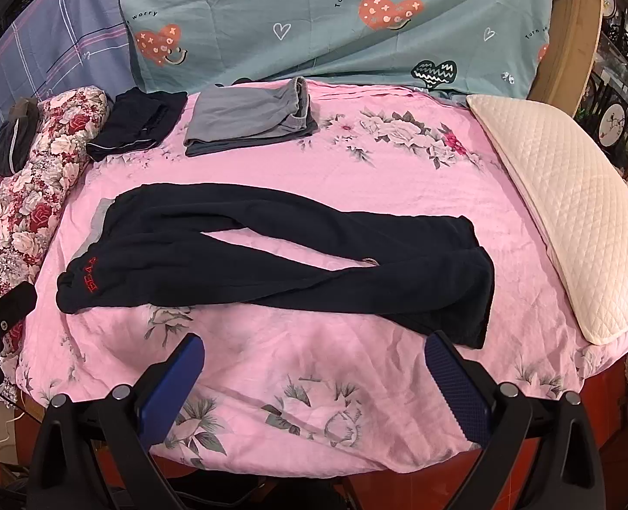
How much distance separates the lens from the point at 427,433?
0.204 meters

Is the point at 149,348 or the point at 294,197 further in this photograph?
the point at 294,197

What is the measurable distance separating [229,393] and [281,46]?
70.3 cm

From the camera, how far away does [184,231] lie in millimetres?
337

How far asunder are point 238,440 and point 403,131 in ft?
1.937

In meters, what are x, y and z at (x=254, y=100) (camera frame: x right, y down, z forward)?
(-0.123, -0.318, 0.473)

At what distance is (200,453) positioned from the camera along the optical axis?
0.196 m

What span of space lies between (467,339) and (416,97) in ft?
1.993

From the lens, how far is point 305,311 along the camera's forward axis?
0.295 meters

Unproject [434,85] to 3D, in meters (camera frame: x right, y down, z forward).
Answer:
(0.320, -0.458, 0.558)

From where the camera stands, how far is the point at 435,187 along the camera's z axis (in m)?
0.417

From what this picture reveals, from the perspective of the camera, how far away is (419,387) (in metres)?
0.236

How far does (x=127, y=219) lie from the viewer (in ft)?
1.191

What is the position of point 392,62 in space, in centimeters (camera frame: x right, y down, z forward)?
(19.6, -49.3, 53.0)

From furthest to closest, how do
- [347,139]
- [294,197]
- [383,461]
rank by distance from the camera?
[347,139] > [294,197] > [383,461]

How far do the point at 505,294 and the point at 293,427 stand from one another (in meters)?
0.324

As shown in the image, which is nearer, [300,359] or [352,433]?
[352,433]

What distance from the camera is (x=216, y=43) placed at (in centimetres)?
48.1

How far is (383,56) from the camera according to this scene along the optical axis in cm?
51.7

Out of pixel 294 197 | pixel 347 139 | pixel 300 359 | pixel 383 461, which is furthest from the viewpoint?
pixel 347 139

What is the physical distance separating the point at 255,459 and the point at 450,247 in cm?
34.3

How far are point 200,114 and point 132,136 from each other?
0.202 meters

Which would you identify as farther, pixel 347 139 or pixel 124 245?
pixel 347 139
